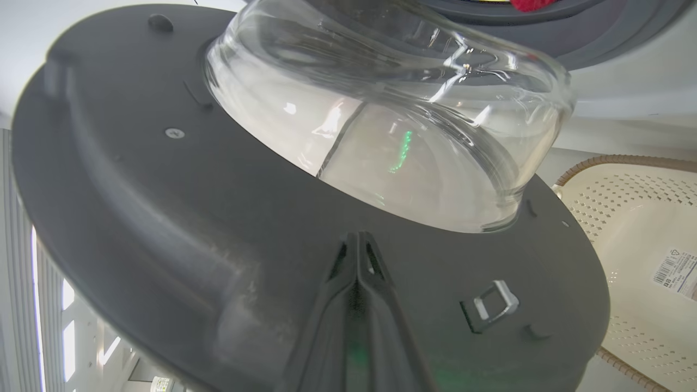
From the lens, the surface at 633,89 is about 27 cm away.
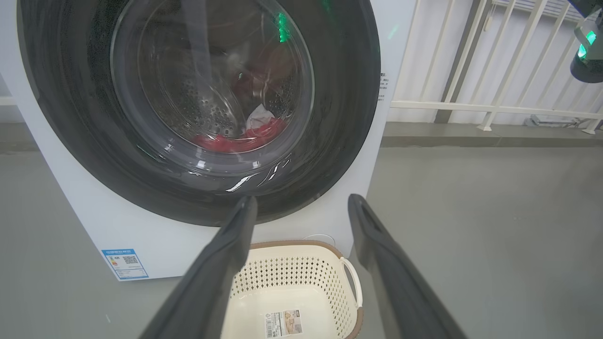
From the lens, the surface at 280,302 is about 56 cm away.
